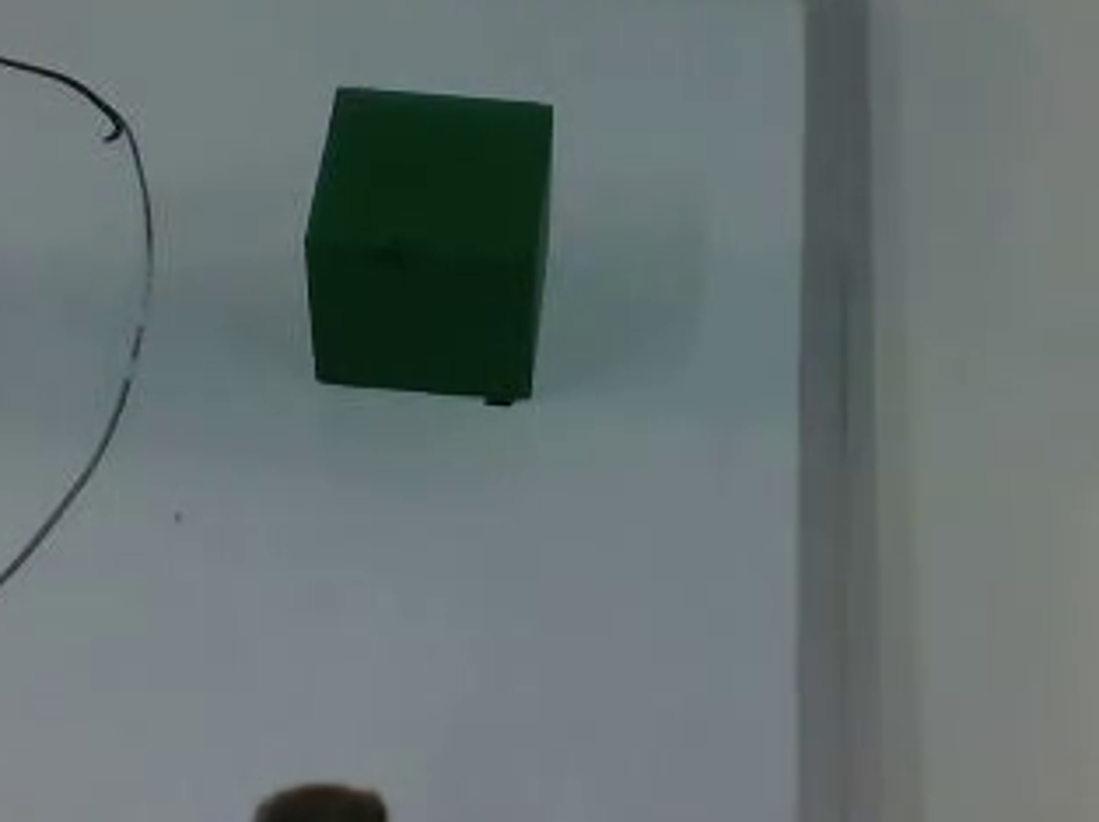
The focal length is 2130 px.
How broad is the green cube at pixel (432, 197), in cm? Probably around 5.0 cm.
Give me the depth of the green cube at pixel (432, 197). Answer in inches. Close to 18.0 in.
